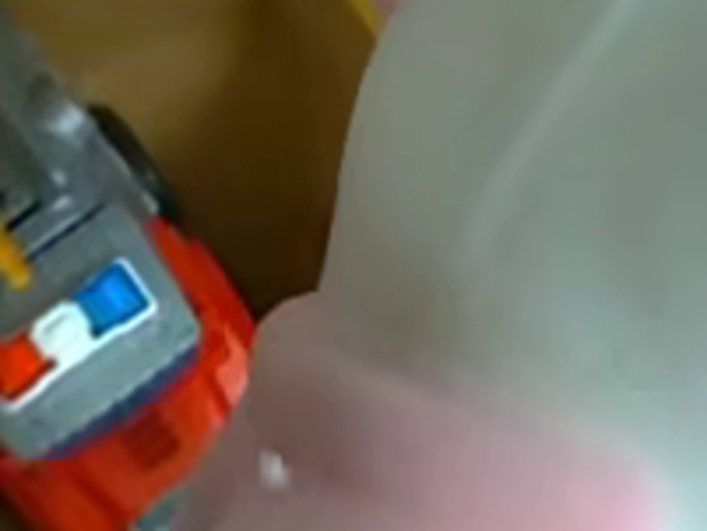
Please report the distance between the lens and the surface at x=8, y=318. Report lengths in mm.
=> 188 millimetres
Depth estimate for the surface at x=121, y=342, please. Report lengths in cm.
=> 19.1 centimetres
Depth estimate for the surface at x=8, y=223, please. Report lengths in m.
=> 0.193 metres
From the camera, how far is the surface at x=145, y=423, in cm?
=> 20.7 centimetres
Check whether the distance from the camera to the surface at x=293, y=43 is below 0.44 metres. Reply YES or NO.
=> YES
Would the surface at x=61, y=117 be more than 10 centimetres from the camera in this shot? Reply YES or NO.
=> YES
